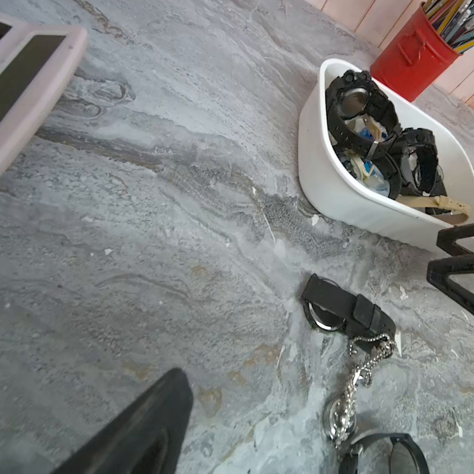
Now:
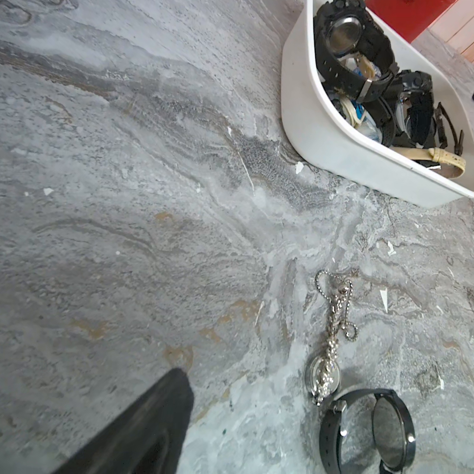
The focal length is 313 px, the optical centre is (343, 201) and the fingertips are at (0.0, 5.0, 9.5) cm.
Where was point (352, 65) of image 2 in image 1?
[360, 126]
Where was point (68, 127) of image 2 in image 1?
[125, 197]
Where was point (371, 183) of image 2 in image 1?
[381, 231]
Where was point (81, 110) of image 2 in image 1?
[135, 182]
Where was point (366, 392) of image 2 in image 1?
[382, 436]
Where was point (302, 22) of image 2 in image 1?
[316, 95]
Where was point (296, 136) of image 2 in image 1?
[311, 192]
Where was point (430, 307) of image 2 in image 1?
[444, 351]
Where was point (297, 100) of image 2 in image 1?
[312, 161]
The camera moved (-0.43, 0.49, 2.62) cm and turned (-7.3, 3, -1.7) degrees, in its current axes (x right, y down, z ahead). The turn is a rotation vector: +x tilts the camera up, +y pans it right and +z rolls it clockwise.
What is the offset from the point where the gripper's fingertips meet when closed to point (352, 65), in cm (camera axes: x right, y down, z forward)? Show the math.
Same point in image 1: (360, 126)
Lens distortion: small, but non-square pixels can throw off triangulation
Depth by eye ≈ 28.0 cm
Right of the camera ≈ 0.8 cm
Down from the camera ≈ -11.4 cm
Offset = (right, down, depth) - fingertips = (0.8, -11.4, 28.0) - (0.0, 5.0, 9.5) = (0.8, -16.4, 18.5) cm
Between the fingers? no
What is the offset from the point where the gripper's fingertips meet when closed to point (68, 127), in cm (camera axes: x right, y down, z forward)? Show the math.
Same point in image 1: (125, 197)
Lens distortion: small
With the camera's turn undone = (125, 197) rotated by (7.3, -3, 1.7) degrees = (98, 149)
Disparity in x = 98 - 68 = 30 px
Pixels from centre = 98 - 343 = -245 px
Depth = (focal length * move right - pixels from centre * move ahead) / disparity = (313 * (-0.43) - (-245) * 2.62) / 30 = (-134.59 - (-641.9)) / 30 = 507.31 / 30 = 16.9 cm
Right of the camera ≈ -14.9 cm
Down from the camera ≈ -3.8 cm
Offset = (right, down, depth) - fingertips = (-14.9, -3.8, 16.9) - (0.0, 5.0, 9.5) = (-14.9, -8.8, 7.4) cm
Between the fingers? no
